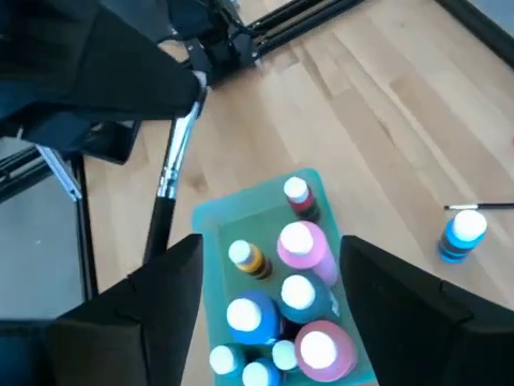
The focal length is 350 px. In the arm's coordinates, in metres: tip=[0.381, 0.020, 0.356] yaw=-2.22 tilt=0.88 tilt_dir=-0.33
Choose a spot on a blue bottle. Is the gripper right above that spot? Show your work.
Blue bottle: at (466, 226)
Going straight down, the gripper lands at: (358, 334)
Error right in the image: about 0.121 m
Error up in the image: about 0.088 m
Image right, in the arm's axes = (cos(yaw), sin(yaw)) = (cos(-2.22), sin(-2.22)) = (-0.605, -0.797)
Image up, in the arm's axes = (-sin(yaw), cos(yaw)) = (0.797, -0.605)
Move = error right * image right + error up * image up = 0.121 * (-0.605, -0.797) + 0.088 * (0.797, -0.605) = (-0.003, -0.150) m
Goal = tip + move = (0.381, 0.020) + (-0.003, -0.150) = (0.378, -0.130) m
Length of the move = sqrt((-0.003)^2 + (-0.150)^2) = 0.150 m
Lined up (within 0.02 m)? 0.150 >= 0.02, so no
